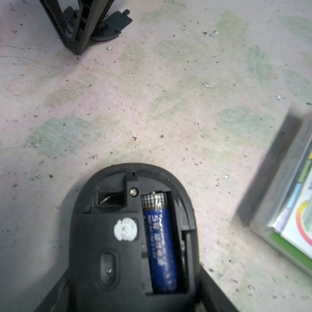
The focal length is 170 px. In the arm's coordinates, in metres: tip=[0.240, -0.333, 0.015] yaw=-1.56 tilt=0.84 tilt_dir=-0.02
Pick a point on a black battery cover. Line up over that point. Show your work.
Black battery cover: at (114, 24)
Going straight down, the gripper lands at: (134, 265)
Offset right in the image ≈ -0.018 m
Offset up in the image ≈ 0.178 m
Image right, in the arm's axes = (cos(yaw), sin(yaw)) = (cos(-1.56), sin(-1.56)) = (0.011, -1.000)
Image up, in the arm's axes = (-sin(yaw), cos(yaw)) = (1.000, 0.011)
Move = offset right * image right + offset up * image up = -0.018 * (0.011, -1.000) + 0.178 * (1.000, 0.011) = (0.178, 0.020) m
Target = tip + move = (0.240, -0.333) + (0.178, 0.020) = (0.418, -0.313) m
Length of the move = sqrt(0.178^2 + 0.020^2) = 0.179 m
Lined up already (within 0.02 m)? 0.179 >= 0.02, so no
